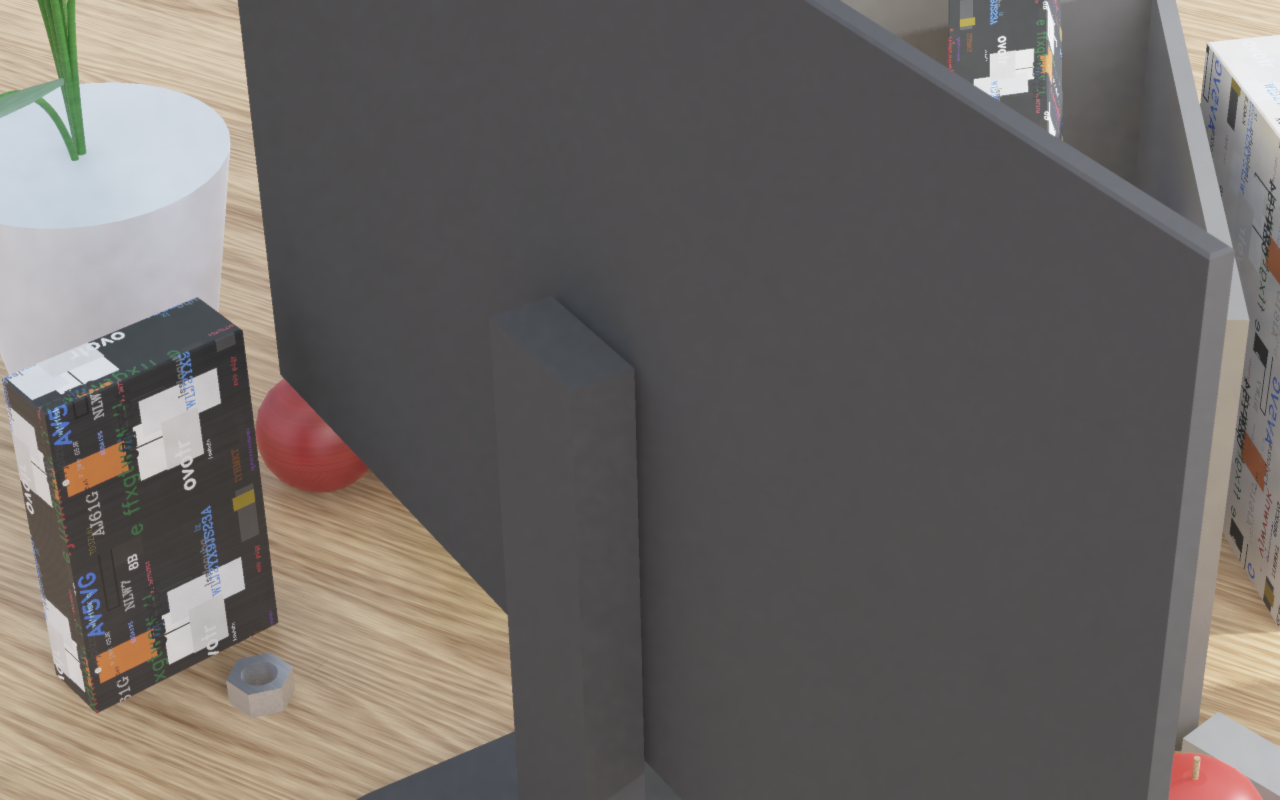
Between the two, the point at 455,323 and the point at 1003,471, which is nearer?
the point at 1003,471

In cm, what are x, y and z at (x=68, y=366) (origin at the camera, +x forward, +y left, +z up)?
(114.2, 23.9, 1.4)

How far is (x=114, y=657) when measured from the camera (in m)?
1.197

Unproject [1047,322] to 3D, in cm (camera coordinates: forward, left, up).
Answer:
(70.5, -10.5, 2.0)

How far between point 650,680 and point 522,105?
217 millimetres

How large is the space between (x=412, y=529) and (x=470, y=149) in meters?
0.367

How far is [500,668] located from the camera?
122.6 cm

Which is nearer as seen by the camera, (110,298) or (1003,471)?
(1003,471)

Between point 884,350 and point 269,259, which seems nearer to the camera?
point 884,350

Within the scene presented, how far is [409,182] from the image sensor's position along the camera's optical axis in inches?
40.97

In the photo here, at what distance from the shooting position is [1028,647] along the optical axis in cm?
76.4

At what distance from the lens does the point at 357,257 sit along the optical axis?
111.3 centimetres

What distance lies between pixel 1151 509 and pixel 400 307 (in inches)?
18.16

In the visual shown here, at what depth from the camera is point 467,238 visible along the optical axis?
3.314ft

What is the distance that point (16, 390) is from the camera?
44.46 inches

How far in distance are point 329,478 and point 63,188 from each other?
0.192 meters

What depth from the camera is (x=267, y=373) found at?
56.15 inches
